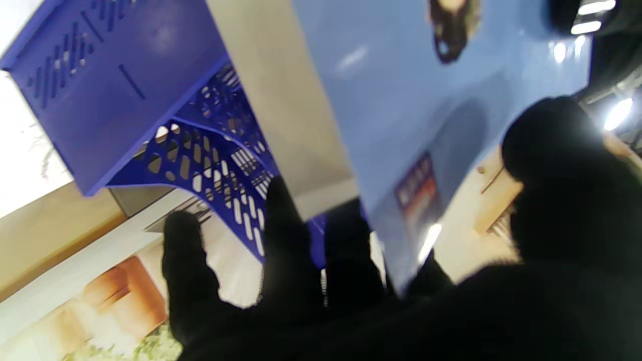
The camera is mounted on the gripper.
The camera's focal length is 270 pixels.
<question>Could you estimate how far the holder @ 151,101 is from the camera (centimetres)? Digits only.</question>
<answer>16.9</answer>
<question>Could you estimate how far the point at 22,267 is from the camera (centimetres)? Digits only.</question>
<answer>45.3</answer>
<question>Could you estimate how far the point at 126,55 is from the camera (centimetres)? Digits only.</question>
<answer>17.3</answer>
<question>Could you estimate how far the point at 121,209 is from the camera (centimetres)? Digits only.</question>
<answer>51.0</answer>
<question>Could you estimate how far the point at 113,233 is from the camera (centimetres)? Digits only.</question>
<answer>50.4</answer>
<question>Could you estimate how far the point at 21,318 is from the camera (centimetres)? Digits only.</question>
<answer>43.7</answer>
